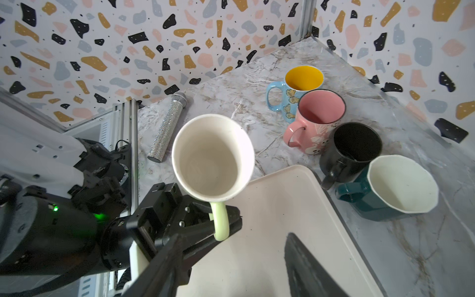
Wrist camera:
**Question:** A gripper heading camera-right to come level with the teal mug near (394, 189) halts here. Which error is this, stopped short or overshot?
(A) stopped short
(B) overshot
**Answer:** A

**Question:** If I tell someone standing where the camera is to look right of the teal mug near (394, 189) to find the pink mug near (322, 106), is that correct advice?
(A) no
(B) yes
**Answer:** A

